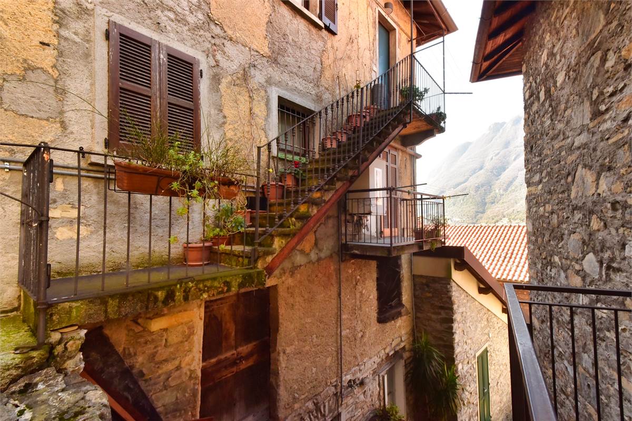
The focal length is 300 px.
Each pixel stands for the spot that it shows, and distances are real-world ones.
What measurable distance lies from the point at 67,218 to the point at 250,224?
187cm

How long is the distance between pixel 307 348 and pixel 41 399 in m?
3.70

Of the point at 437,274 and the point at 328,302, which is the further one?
the point at 437,274

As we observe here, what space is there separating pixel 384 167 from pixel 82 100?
6110mm

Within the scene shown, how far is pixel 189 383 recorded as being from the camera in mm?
3254

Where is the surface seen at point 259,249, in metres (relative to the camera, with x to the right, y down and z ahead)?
(-0.61, 0.41, 3.17)

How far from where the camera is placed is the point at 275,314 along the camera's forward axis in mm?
4395

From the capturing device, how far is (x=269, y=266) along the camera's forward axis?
3.25 metres

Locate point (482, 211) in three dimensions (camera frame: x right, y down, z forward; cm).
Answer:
(2938, 23, 5225)

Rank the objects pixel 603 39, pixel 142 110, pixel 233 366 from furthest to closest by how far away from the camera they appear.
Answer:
pixel 233 366
pixel 142 110
pixel 603 39

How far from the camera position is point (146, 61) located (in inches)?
130

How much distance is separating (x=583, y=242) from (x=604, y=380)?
1.17m

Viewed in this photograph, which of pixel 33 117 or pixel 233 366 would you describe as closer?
pixel 33 117

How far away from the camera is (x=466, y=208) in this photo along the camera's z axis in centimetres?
5612

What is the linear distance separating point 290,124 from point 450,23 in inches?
263

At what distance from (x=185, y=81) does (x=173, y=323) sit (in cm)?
283

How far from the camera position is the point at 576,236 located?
115 inches

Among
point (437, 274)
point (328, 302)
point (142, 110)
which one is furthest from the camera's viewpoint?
point (437, 274)

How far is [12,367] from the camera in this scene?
1632mm

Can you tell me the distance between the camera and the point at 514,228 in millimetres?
14312

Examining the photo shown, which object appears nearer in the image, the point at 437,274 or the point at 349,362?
the point at 349,362

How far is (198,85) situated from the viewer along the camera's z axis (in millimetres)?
3744

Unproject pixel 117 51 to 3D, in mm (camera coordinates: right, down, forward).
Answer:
(-2059, -1650, 3061)
